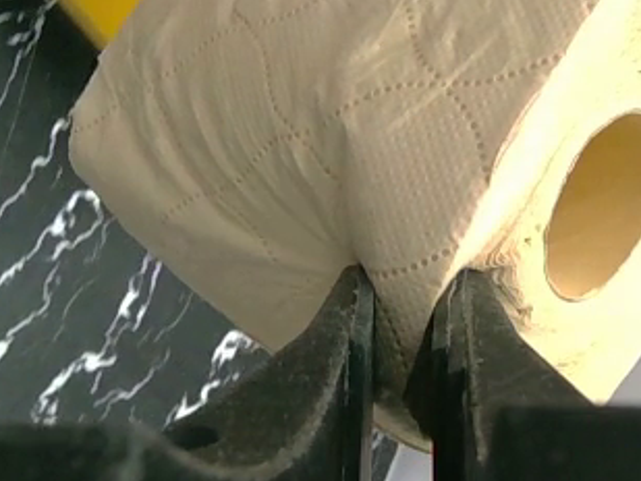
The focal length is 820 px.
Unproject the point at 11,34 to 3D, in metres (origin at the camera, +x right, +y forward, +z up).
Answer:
(-0.157, 0.444, 0.107)

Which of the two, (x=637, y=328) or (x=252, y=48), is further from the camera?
(x=637, y=328)

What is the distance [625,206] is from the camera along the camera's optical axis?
0.566ft

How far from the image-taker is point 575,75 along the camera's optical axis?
5.01 inches

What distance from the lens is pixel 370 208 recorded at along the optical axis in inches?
5.11

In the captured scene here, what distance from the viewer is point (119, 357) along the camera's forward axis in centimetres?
50.9

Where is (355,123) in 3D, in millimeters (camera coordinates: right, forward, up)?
(6, 132, 19)

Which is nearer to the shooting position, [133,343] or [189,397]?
[133,343]

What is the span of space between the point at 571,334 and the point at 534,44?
0.223ft

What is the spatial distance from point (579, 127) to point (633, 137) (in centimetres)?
3.2

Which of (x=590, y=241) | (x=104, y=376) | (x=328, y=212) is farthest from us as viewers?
(x=104, y=376)

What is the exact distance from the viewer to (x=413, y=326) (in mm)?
128

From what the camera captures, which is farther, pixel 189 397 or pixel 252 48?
pixel 189 397

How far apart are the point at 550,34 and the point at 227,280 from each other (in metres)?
0.081

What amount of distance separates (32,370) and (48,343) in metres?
0.016

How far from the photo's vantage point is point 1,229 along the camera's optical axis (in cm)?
44.7

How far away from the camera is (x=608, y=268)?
17.0cm

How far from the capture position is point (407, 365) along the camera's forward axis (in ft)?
0.432

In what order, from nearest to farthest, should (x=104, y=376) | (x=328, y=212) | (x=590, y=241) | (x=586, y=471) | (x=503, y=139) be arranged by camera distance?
(x=586, y=471) < (x=503, y=139) < (x=328, y=212) < (x=590, y=241) < (x=104, y=376)

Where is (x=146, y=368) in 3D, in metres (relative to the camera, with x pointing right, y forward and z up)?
(-0.103, 0.524, -0.076)

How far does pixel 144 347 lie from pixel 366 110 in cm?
41.4

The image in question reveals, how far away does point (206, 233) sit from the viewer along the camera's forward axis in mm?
165

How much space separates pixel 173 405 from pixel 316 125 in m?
0.432
